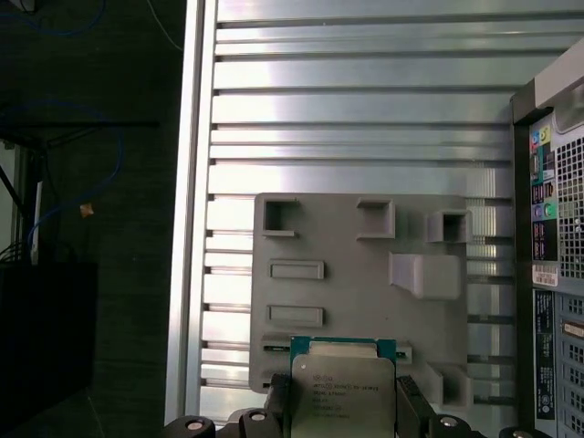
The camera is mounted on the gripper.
more distant of the surface at (x=114, y=402) / the surface at (x=512, y=321): The surface at (x=114, y=402)
camera range to the surface at (x=126, y=179): 1.29 meters
nearer to lens (the surface at (x=237, y=245) / the surface at (x=111, y=307)): The surface at (x=237, y=245)
the surface at (x=15, y=57) distance from lens: 1.37 meters
range the surface at (x=111, y=307) to the surface at (x=512, y=321): 1.25 meters
depth of the surface at (x=149, y=232): 1.27 meters
